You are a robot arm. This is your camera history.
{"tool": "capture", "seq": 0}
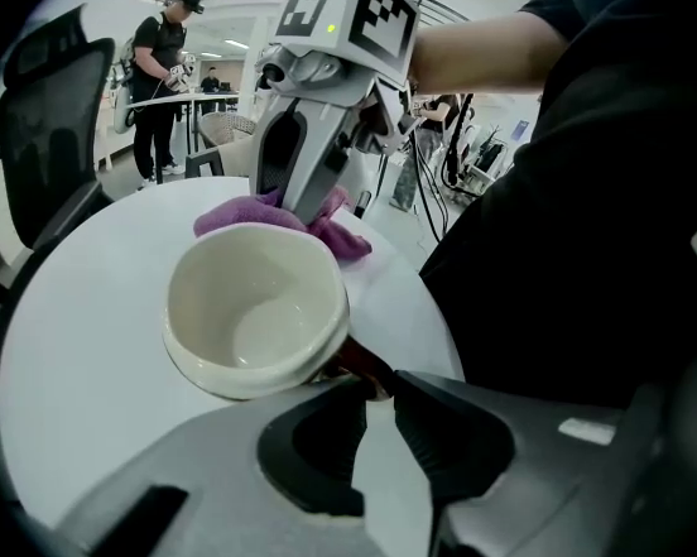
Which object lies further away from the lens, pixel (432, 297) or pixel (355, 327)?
Pixel (432, 297)
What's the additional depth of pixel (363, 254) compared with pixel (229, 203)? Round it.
About 0.09 m
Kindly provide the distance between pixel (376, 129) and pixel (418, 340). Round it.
About 0.19 m
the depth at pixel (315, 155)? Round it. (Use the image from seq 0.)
About 0.11 m
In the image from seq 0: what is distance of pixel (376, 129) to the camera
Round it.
About 0.13 m
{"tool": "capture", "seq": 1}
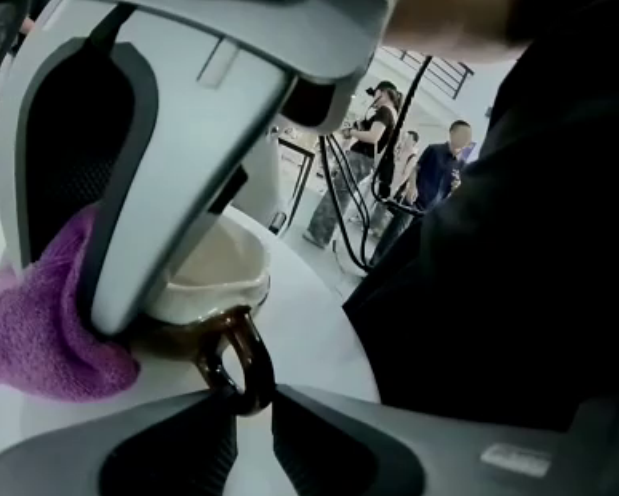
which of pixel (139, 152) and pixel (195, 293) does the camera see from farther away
Pixel (195, 293)
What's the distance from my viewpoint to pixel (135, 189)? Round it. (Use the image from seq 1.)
About 0.06 m
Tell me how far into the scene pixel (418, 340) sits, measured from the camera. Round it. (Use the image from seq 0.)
About 0.17 m
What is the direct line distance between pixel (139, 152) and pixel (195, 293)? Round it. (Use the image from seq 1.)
About 0.05 m
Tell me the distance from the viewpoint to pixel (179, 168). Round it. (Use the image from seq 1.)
About 0.06 m
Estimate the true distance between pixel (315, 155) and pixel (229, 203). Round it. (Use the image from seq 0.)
About 0.07 m
